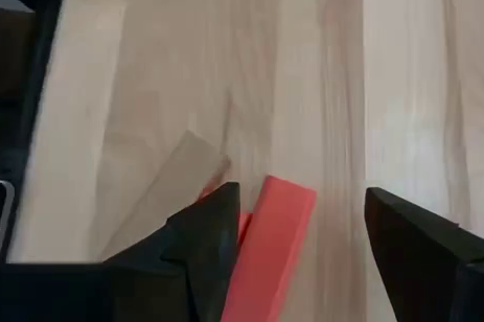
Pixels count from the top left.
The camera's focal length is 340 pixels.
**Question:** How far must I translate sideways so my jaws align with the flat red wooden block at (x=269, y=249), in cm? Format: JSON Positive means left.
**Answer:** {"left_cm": 1.2}

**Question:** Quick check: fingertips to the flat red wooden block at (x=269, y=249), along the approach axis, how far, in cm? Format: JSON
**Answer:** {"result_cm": 2.8}

